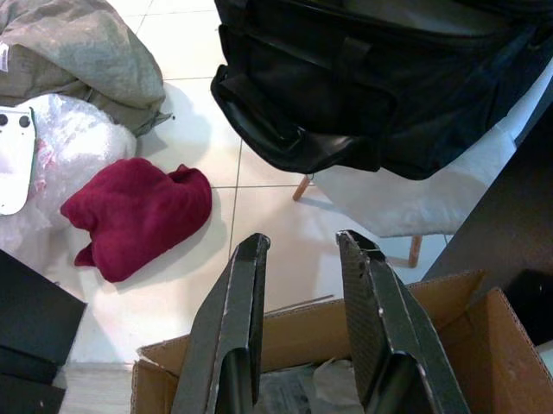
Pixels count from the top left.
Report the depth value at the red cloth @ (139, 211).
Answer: approx. 827 mm
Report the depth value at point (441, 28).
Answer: approx. 345 mm
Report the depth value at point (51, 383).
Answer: approx. 727 mm
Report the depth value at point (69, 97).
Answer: approx. 887 mm
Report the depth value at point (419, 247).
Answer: approx. 796 mm
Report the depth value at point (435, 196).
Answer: approx. 582 mm
